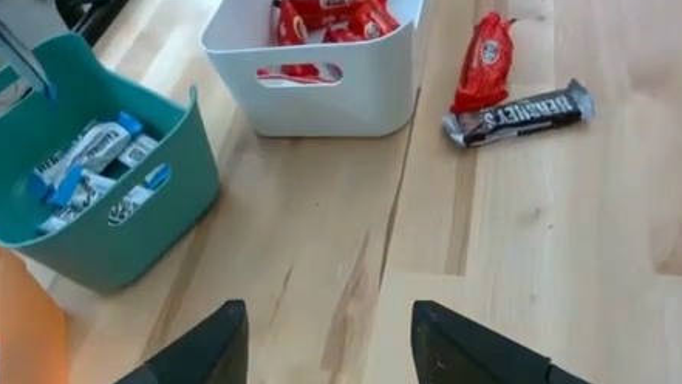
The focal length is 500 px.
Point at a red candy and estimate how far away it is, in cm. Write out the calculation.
Position in the image: (483, 92)
Edge pixels: (464, 59), (507, 72)
Size in pixels = sqrt((507 - 464)**2 + (72 - 59)**2) = 45 px
Actual size ~ 3.0 cm
Distance from the camera = focal length * actual size / size in pixels = 500 * 3.0 / 45 = 33.3 cm
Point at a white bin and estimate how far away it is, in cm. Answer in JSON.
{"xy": [362, 106], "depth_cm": 32.0}
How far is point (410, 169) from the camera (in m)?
0.322
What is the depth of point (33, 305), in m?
0.291
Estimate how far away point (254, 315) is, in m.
0.291
